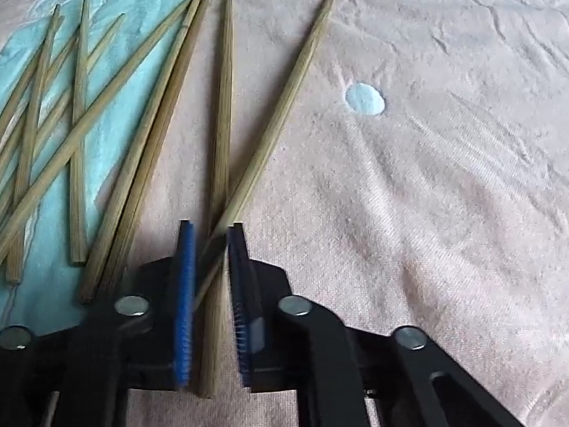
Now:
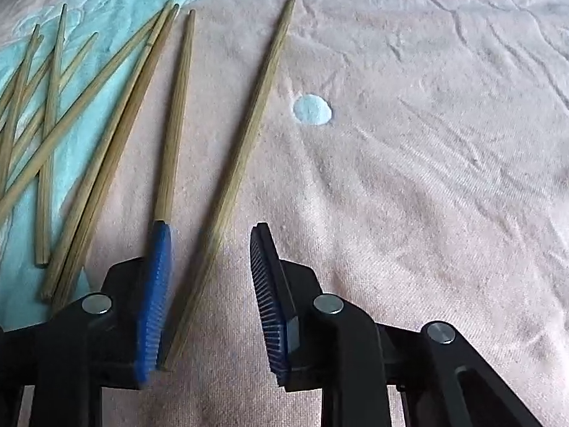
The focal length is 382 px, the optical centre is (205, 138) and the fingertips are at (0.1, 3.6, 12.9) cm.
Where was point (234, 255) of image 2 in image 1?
[298, 251]
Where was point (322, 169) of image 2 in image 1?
[383, 160]
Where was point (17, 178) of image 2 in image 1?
[44, 167]
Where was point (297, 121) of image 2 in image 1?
[352, 110]
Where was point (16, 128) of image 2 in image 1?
[40, 111]
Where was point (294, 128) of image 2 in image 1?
[350, 117]
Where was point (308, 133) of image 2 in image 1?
[364, 123]
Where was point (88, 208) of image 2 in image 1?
[131, 200]
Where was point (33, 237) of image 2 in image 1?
[65, 232]
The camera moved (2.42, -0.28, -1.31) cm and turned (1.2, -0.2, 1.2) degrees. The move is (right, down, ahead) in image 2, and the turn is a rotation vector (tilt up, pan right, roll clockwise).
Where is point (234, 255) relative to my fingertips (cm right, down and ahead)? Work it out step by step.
In image 1: (298, 251)
Lens distortion: small
Without the rotation = (298, 251) rotated by (-1.2, 0.2, -1.2) degrees = (302, 258)
Shift in x = 302 - 234 = 68 px
Pixels from centre = 302 - 205 = 97 px
Depth = (focal length * move right - pixels from centre * move ahead) / shift = (382 * 2.42 - 97 * (-1.31)) / 68 = (924.44 - (-127.07)) / 68 = 1051.51 / 68 = 15.5 cm
Right of the camera ~ 1.2 cm
Down from the camera ~ 4.9 cm
From the fingertips = (right, down, depth) - fingertips = (1.2, 4.9, 15.5) - (0.1, 3.6, 12.9) = (1.1, 1.3, 2.6) cm
Would the fingertips close on that exact spot? no
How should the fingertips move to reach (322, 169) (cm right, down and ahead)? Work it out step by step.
In image 1: (383, 160)
Lens distortion: too large to triangulate
Depth ~ 16.1 cm
Right of the camera ~ 5.1 cm
Down from the camera ~ 1.3 cm
From the fingertips = (right, down, depth) - fingertips = (5.1, 1.3, 16.1) - (0.1, 3.6, 12.9) = (5.0, -2.3, 3.2) cm
Would the fingertips close on that exact spot? no
